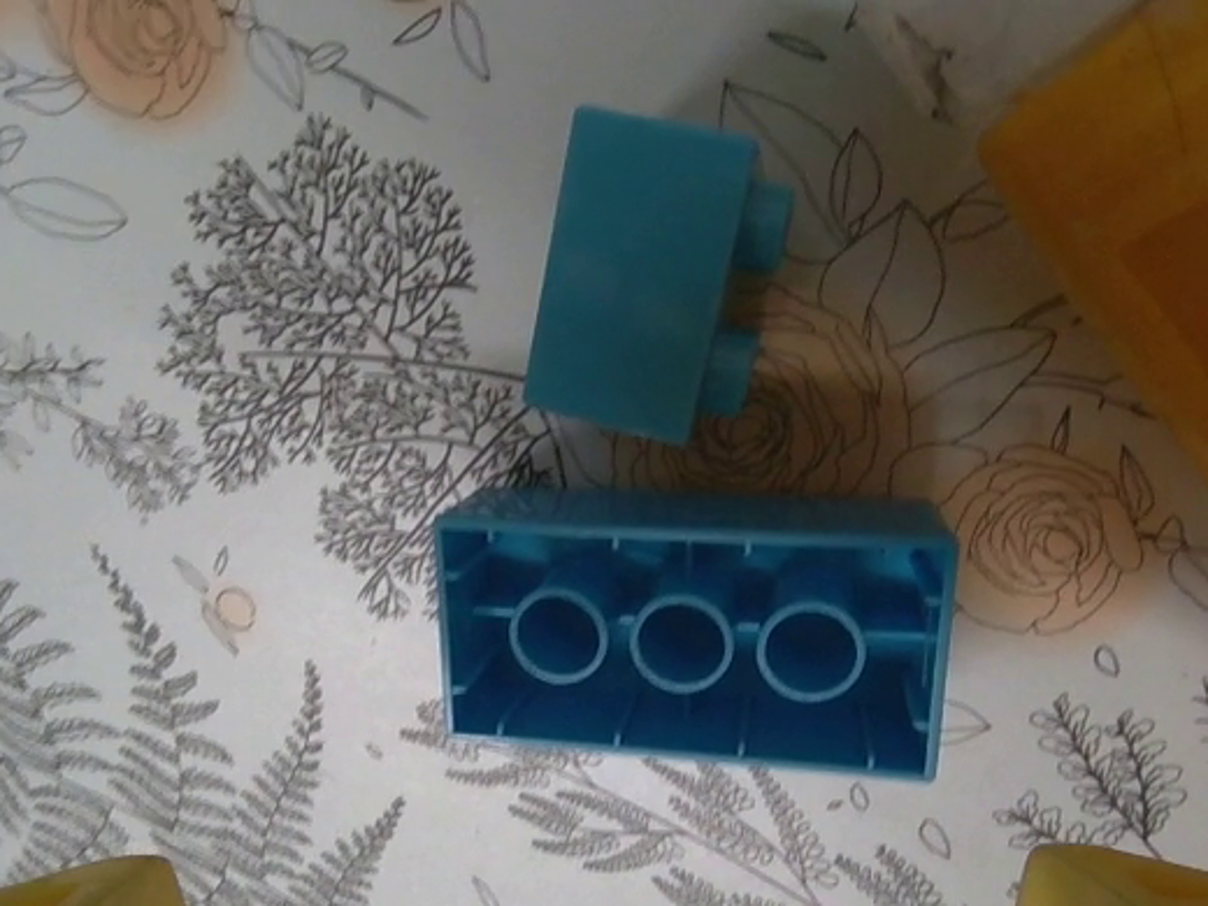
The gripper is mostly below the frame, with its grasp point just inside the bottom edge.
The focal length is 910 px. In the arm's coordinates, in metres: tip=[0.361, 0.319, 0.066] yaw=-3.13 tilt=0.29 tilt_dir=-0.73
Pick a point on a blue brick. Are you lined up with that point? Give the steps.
Blue brick: pixel (772, 630)
Spot straight below the gripper: (642, 770)
Gap right in the picture ≈ 0.016 m
Gap up in the picture ≈ 0.019 m
Picture right, in the arm's axes = (cos(yaw), sin(yaw)) = (cos(-3.13), sin(-3.13)) = (-1.000, -0.012)
Picture up, in the arm's axes = (-sin(yaw), cos(yaw)) = (0.012, -1.000)
Move = gap right × picture right + gap up × picture up = 0.016 × (-1.000, -0.012) + 0.019 × (0.012, -1.000) = (-0.016, -0.019) m
Goal = tip + move = (0.361, 0.319) + (-0.016, -0.019) = (0.345, 0.300) m
Length of the move = √((-0.016)² + (-0.019)²) = 0.025 m
Lined up (within 0.02 m)? 0.025 ≥ 0.02, so no
